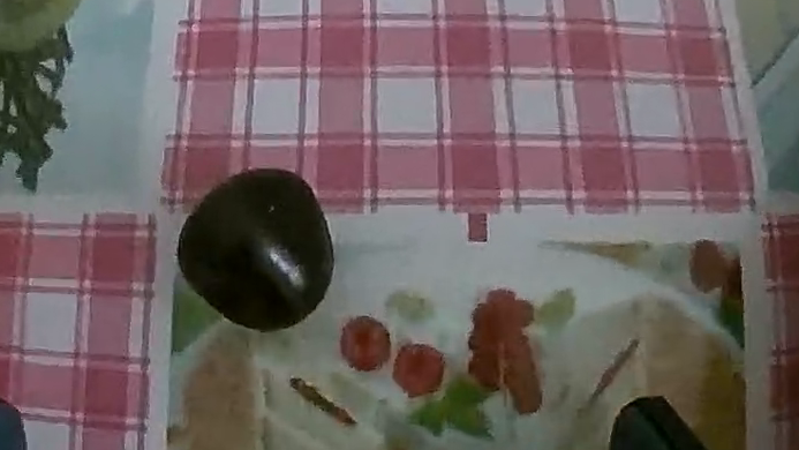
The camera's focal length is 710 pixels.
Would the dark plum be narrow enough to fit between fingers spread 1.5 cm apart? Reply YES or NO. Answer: NO
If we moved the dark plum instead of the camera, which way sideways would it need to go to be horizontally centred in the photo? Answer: right
